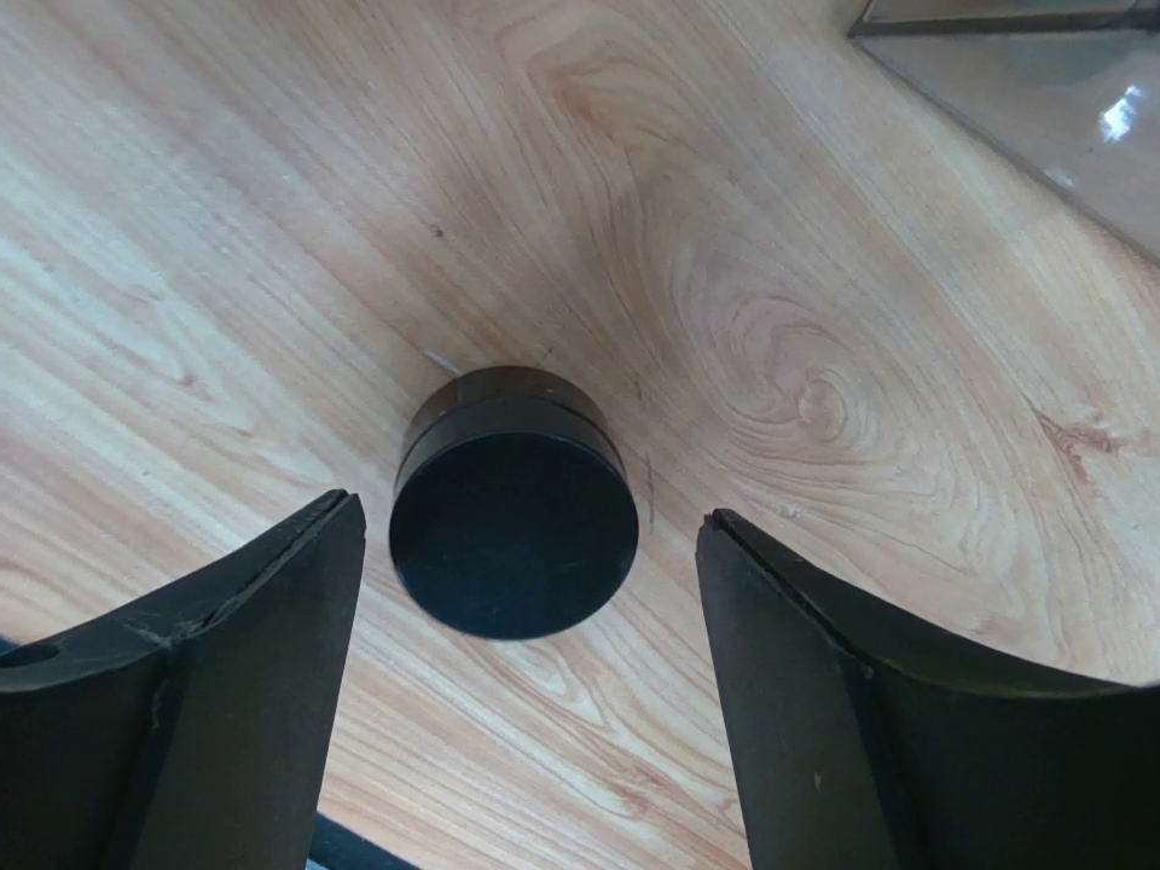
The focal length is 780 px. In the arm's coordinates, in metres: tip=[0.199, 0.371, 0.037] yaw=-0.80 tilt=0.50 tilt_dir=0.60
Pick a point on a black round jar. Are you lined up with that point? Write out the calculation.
Black round jar: at (511, 517)
Going straight down, the gripper lands at: (530, 521)
Error right in the image ≈ -0.004 m
Error up in the image ≈ 0.007 m
Image right, in the arm's axes = (cos(yaw), sin(yaw)) = (cos(-0.80), sin(-0.80)) = (0.697, -0.717)
Image up, in the arm's axes = (-sin(yaw), cos(yaw)) = (0.717, 0.697)
Move = error right × image right + error up × image up = -0.004 × (0.697, -0.717) + 0.007 × (0.717, 0.697) = (0.002, 0.008) m
Goal = tip + move = (0.199, 0.371) + (0.002, 0.008) = (0.201, 0.379) m
Length of the move = √(0.002² + 0.008²) = 0.008 m
Lined up (within 0.02 m)? 0.008 < 0.02, so yes
